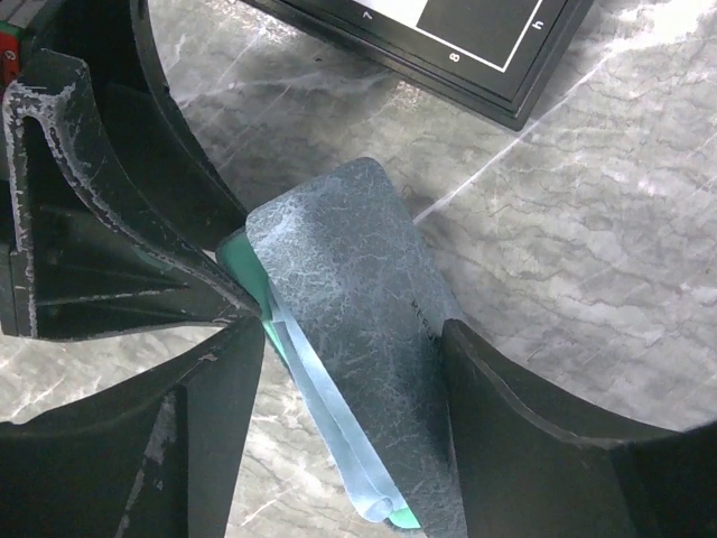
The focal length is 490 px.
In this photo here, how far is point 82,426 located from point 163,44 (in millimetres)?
206

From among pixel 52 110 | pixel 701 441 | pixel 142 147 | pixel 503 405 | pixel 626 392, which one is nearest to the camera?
pixel 701 441

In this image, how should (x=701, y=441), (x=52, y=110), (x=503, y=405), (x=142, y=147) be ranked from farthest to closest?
(x=142, y=147) → (x=52, y=110) → (x=503, y=405) → (x=701, y=441)

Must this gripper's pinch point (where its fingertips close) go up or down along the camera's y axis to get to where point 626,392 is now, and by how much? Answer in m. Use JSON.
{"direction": "down", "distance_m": 0.034}

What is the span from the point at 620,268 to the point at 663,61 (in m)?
0.08

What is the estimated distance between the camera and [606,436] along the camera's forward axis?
61mm

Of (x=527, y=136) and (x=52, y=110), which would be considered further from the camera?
(x=527, y=136)

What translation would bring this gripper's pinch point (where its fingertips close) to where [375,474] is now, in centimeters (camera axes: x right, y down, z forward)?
(0.9, 5.5, 2.3)

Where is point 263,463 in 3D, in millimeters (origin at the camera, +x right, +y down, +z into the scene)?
(-51, 104, 261)

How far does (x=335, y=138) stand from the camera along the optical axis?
21.1 cm

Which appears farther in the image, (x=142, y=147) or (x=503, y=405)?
(x=142, y=147)

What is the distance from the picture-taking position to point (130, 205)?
139 millimetres

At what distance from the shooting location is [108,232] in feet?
0.50

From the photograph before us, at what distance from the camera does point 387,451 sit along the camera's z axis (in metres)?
0.14

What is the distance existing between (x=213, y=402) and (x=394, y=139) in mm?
138

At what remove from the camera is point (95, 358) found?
0.905 feet

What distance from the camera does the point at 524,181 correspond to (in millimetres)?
195

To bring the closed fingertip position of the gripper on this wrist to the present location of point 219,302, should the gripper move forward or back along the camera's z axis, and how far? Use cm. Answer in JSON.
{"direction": "forward", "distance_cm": 3.7}

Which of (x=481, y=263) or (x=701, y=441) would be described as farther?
(x=481, y=263)

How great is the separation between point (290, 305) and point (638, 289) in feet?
0.47

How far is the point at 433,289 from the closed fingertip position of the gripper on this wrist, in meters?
0.03

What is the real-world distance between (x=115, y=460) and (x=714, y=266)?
0.21 meters

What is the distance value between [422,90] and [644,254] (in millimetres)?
110

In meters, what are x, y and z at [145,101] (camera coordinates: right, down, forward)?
(-0.071, -0.056, 0.162)

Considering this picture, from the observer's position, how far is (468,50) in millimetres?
170

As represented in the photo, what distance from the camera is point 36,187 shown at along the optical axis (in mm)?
122

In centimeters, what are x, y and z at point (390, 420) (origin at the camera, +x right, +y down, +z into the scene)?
(0.9, 4.3, 13.9)
